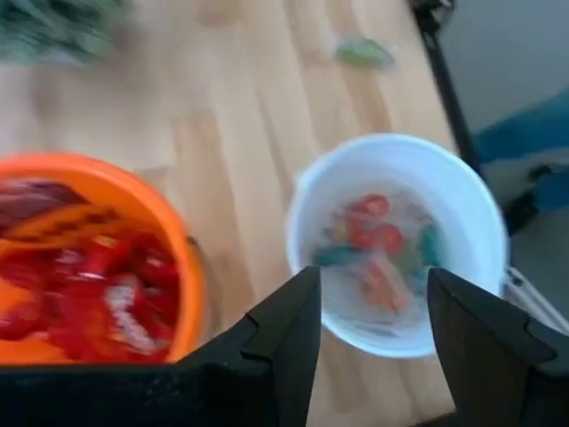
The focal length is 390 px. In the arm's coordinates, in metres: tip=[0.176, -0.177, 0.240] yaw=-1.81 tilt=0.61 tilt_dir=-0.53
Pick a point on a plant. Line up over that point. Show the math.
Plant: at (27, 31)
Spot straight below the gripper: (300, 301)
Offset right in the image ≈ -0.200 m
Offset up in the image ≈ 0.181 m
Image right, in the arm's axes = (cos(yaw), sin(yaw)) = (cos(-1.81), sin(-1.81)) = (-0.237, -0.972)
Image up, in the arm's axes = (-sin(yaw), cos(yaw)) = (0.972, -0.237)
Move = offset right × image right + offset up × image up = -0.200 × (-0.237, -0.972) + 0.181 × (0.972, -0.237) = (0.223, 0.152) m
New position = tip + move = (0.176, -0.177) + (0.223, 0.152) = (0.399, -0.025) m
Length of the move = √(0.223² + 0.152²) = 0.270 m
Lined up already (within 0.02 m)? 0.270 ≥ 0.02, so no
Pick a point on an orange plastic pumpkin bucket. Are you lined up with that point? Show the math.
Orange plastic pumpkin bucket: at (115, 191)
Spot straight below the gripper: (300, 301)
Offset right in the image ≈ -0.122 m
Offset up in the image ≈ 0.063 m
Image right, in the arm's axes = (cos(yaw), sin(yaw)) = (cos(-1.81), sin(-1.81)) = (-0.237, -0.972)
Image up, in the arm's axes = (-sin(yaw), cos(yaw)) = (0.972, -0.237)
Move = offset right × image right + offset up × image up = -0.122 × (-0.237, -0.972) + 0.063 × (0.972, -0.237) = (0.090, 0.104) m
New position = tip + move = (0.176, -0.177) + (0.090, 0.104) = (0.266, -0.073) m
Length of the move = √(0.090² + 0.104²) = 0.138 m
Lined up (within 0.02 m)? 0.138 ≥ 0.02, so no
